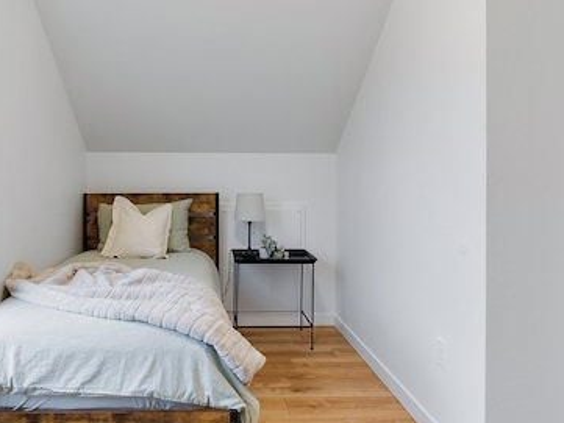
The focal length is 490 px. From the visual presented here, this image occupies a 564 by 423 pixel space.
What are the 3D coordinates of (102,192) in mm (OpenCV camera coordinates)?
(-1403, -146, 3635)

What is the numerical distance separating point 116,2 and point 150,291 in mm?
1666

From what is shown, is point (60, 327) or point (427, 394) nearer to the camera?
point (60, 327)

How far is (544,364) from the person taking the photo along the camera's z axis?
78.3 inches

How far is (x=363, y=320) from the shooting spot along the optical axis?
11.0 feet

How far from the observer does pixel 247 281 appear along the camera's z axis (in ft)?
12.5

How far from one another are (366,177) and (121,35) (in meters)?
1.78

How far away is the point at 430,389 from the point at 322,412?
53cm

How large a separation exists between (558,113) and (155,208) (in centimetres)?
243

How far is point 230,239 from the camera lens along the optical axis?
381 centimetres

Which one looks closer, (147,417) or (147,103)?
(147,417)

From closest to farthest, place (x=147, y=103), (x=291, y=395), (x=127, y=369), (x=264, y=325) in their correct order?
1. (x=127, y=369)
2. (x=291, y=395)
3. (x=147, y=103)
4. (x=264, y=325)

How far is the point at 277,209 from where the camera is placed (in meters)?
3.86

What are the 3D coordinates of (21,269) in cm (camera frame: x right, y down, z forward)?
(-124, 28, 219)

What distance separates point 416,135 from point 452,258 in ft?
2.13

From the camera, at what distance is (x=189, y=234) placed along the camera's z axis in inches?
142

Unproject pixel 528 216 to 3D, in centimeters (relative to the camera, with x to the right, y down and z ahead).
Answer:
(89, 1, 194)

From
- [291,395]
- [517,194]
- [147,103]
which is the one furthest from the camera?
[147,103]

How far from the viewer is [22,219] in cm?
230

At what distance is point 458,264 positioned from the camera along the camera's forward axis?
213 cm

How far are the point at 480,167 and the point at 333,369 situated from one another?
1694 mm

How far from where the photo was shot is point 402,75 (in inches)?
105

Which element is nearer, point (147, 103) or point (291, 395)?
point (291, 395)
